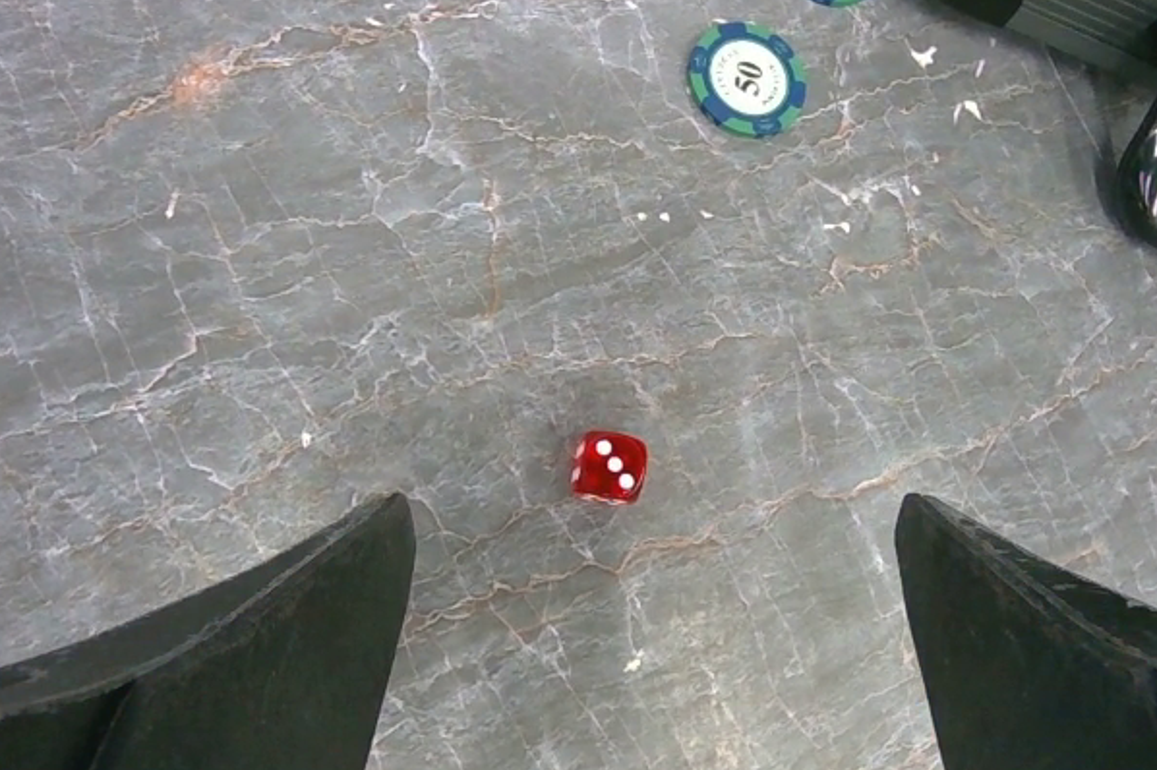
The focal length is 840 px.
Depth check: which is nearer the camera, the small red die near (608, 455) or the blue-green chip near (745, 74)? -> The small red die.
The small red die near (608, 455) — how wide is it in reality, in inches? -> 0.7 inches.
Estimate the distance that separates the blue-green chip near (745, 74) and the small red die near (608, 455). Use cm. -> 13.6 centimeters.
